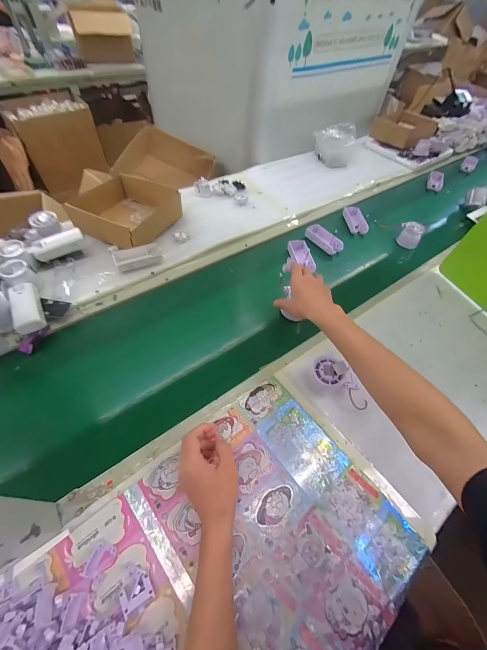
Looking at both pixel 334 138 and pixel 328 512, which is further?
pixel 334 138

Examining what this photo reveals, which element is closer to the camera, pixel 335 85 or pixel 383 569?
pixel 383 569

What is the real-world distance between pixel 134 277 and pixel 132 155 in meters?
0.68

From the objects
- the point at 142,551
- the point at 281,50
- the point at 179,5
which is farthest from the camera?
the point at 179,5

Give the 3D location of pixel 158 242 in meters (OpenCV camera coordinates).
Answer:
(-0.210, -0.204, 0.688)

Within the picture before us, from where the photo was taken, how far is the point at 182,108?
124.1 cm

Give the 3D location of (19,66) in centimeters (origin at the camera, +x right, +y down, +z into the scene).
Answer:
(-112.7, -129.9, 139.4)

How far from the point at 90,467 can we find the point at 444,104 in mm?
1848

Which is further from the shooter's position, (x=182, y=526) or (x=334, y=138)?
(x=334, y=138)

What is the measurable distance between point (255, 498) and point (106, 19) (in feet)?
7.67

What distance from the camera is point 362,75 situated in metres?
1.00

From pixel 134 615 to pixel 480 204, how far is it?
1.30m

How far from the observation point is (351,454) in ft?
1.48

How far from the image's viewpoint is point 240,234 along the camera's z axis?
2.542ft

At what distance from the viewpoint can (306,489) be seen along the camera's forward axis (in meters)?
0.42

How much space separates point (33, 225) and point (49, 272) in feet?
0.44

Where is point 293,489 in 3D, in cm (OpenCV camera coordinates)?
(7.6, 24.7, 41.5)

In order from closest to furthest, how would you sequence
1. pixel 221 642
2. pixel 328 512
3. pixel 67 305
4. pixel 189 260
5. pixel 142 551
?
pixel 221 642 → pixel 142 551 → pixel 328 512 → pixel 67 305 → pixel 189 260

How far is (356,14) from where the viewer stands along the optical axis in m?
0.84

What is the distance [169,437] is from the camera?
449 mm

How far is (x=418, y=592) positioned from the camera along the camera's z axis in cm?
59.9

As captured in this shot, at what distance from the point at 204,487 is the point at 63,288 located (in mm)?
505

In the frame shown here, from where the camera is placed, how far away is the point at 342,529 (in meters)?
0.39
